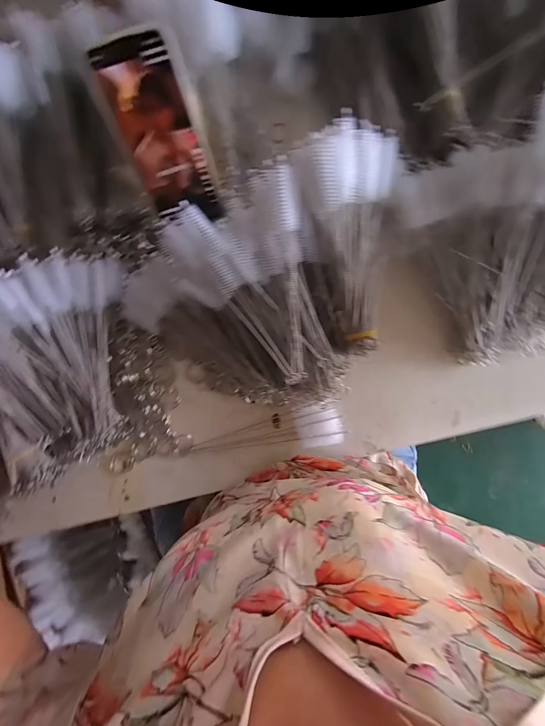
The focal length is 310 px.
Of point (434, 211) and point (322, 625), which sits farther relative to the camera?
point (434, 211)

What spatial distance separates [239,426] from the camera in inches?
15.21

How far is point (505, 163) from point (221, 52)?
313 mm

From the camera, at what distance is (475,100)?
363mm

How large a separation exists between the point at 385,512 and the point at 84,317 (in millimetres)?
357

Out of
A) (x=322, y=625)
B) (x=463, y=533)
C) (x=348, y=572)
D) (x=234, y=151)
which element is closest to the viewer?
(x=322, y=625)

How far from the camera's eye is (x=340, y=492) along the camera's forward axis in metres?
0.248

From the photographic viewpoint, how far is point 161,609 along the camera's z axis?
22.0cm

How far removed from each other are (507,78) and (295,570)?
523 mm

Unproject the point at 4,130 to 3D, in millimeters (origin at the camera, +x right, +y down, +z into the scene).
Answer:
(-291, -253, 342)

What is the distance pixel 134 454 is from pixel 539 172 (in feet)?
1.687

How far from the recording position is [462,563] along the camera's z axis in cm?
19.4

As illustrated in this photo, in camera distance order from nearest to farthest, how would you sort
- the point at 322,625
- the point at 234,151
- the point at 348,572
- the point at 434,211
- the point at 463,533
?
the point at 322,625, the point at 348,572, the point at 463,533, the point at 434,211, the point at 234,151

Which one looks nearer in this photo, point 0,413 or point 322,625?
point 322,625

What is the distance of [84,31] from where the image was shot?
32.4cm

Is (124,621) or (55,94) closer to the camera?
(124,621)

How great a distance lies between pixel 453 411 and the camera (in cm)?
37.8

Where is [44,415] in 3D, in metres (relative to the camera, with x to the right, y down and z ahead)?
(-0.260, 0.060, 0.358)

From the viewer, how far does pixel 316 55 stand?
358 mm

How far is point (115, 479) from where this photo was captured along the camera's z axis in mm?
388

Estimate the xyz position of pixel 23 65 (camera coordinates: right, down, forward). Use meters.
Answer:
(-0.267, -0.319, 0.336)

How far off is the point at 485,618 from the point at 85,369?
15.48 inches

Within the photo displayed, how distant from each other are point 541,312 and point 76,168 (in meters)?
0.536
